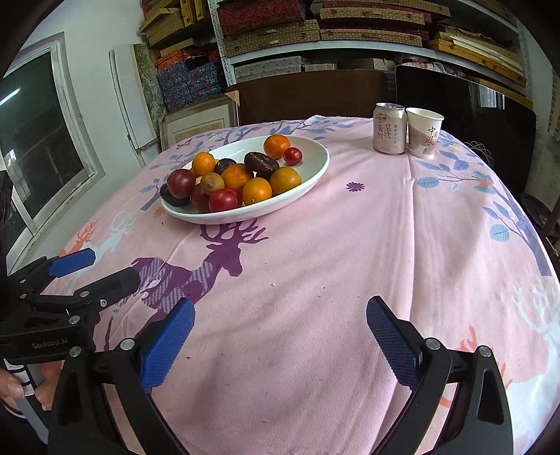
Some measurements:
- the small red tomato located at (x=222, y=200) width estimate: 3.1 centimeters
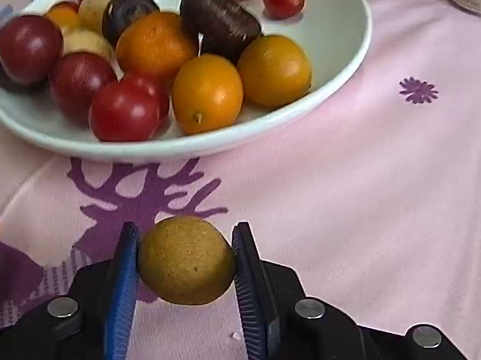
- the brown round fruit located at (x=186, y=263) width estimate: 2.9 centimeters
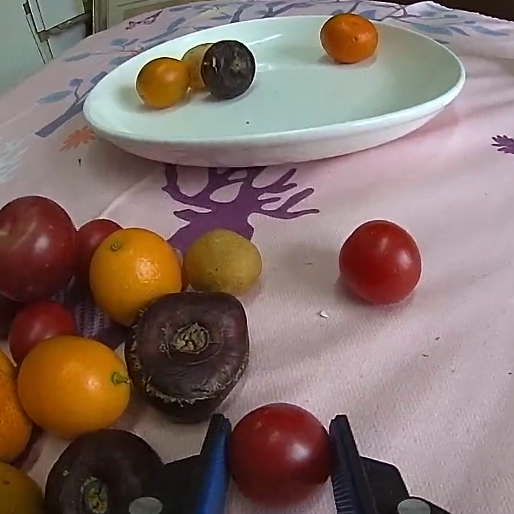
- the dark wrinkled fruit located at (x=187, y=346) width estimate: 4.0 centimeters
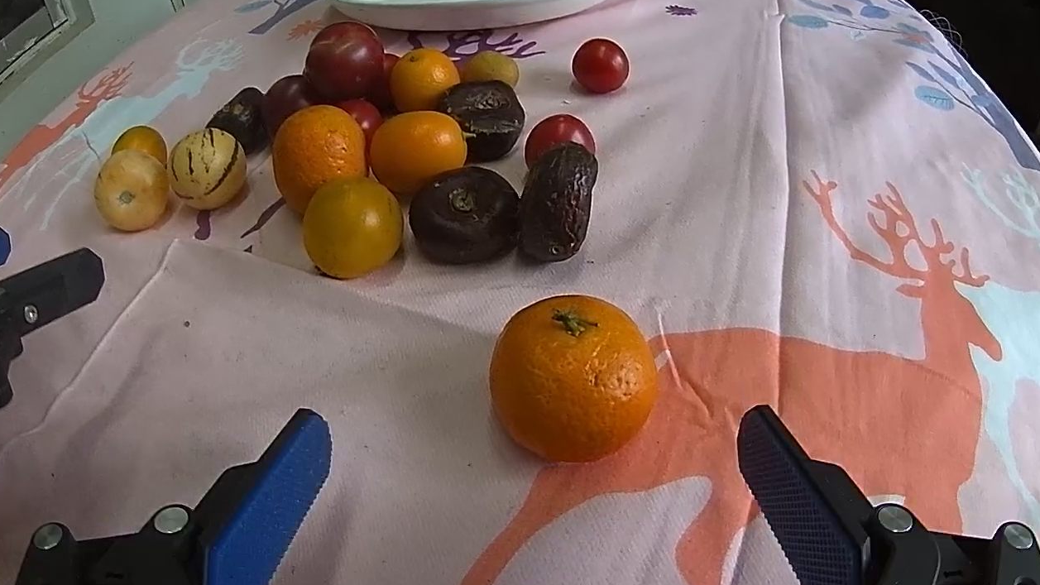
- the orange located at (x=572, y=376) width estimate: 4.3 centimeters
